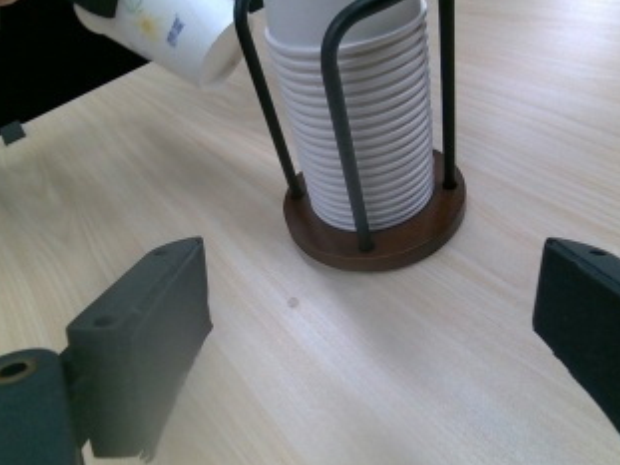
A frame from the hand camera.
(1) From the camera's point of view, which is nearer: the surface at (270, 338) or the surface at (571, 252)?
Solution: surface at (571, 252)
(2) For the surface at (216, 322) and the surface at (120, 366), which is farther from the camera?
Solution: surface at (216, 322)
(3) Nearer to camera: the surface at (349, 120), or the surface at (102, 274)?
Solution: surface at (349, 120)
